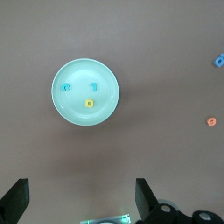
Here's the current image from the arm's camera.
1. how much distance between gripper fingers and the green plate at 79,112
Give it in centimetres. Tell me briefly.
40.4 centimeters from the fingertips.
